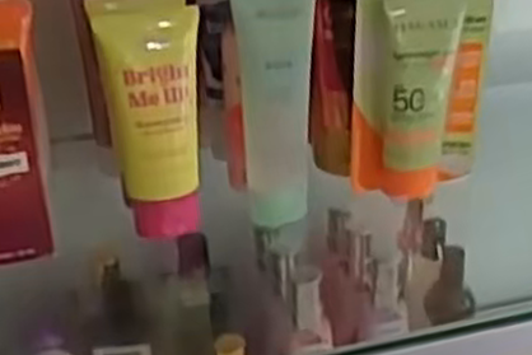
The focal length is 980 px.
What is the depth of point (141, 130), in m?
0.515
